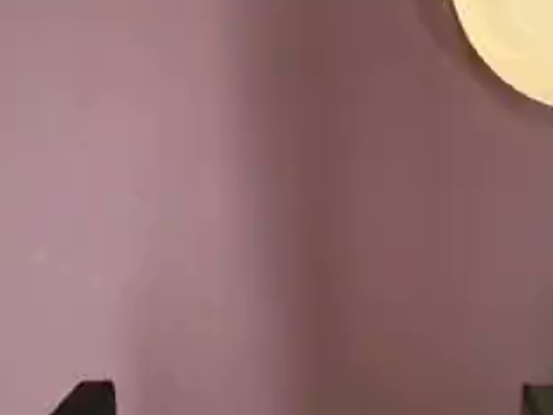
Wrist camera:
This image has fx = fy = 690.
Operator: How far does the camera sit from the spot at (541, 101)?
Robot: About 42.5cm.
Operator: Camera-to-spot at (57, 375) range?
Robot: About 46.6cm.
Operator: Quick one: depth of the spot at (210, 169)?
Robot: About 43.5cm.
Operator: depth of the spot at (38, 160)
Robot: About 43.2cm.
Operator: What's the length of the vector from the spot at (270, 59) to the spot at (75, 327)?
Robot: About 21.0cm.
Operator: How far from the camera would you say the spot at (75, 327) is?
Robot: About 45.9cm.
Operator: How far does the spot at (57, 375) sit from the spot at (38, 160)?
Robot: About 14.0cm.
Operator: please estimate depth for the spot at (270, 59)
Robot: About 41.8cm.
